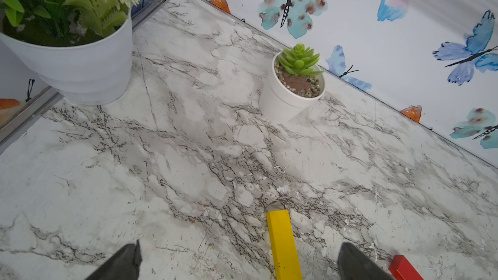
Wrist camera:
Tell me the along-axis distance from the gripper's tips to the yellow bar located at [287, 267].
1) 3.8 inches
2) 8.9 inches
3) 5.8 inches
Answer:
1) 3.8 inches
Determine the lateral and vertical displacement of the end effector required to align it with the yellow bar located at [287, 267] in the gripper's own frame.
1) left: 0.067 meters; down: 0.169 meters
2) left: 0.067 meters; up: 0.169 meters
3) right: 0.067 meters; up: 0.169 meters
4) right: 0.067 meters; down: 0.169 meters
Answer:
4) right: 0.067 meters; down: 0.169 meters
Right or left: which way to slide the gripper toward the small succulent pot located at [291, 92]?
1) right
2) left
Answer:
1) right
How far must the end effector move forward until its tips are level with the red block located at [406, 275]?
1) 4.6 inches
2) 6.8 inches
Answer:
1) 4.6 inches
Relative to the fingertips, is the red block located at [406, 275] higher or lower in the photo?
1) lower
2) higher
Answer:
1) lower
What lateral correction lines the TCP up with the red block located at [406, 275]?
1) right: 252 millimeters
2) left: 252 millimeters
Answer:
1) right: 252 millimeters
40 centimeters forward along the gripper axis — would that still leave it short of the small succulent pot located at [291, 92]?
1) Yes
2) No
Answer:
2) No
